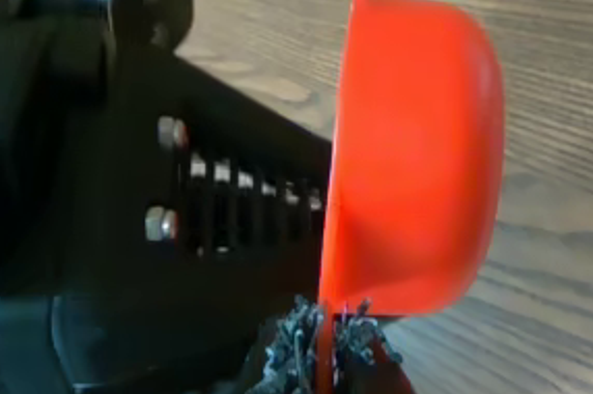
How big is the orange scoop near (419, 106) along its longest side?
0.054 m

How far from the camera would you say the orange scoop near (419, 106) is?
0.106 m

